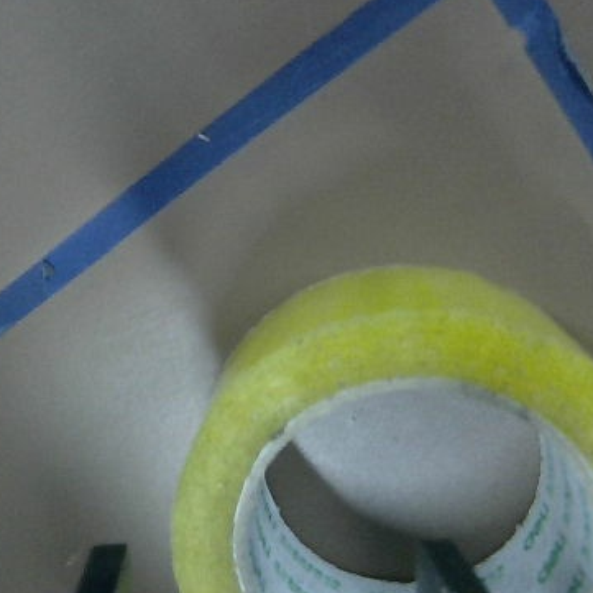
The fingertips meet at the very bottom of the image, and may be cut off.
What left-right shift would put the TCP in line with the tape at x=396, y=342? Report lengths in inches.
right by 1.0
